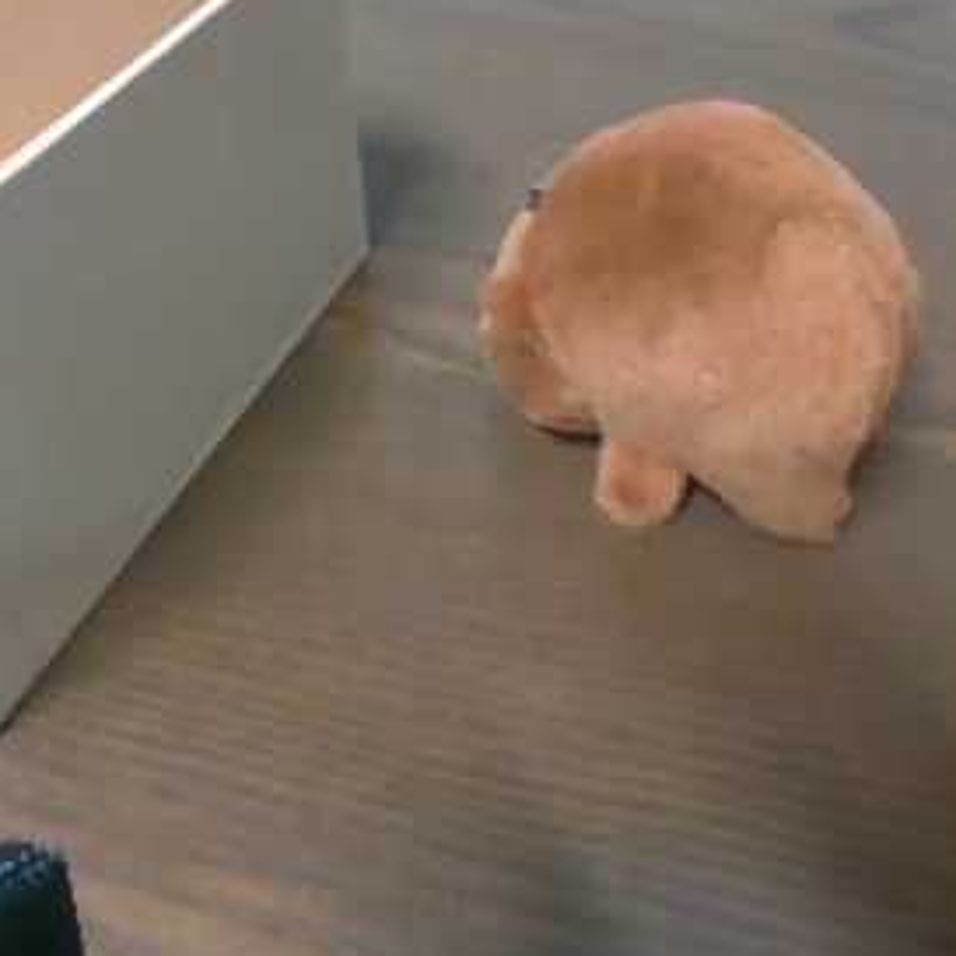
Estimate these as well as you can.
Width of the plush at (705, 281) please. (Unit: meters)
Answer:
Around 0.098 meters, I'd say.
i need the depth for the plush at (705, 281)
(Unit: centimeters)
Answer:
I'd say 24.4 centimeters.
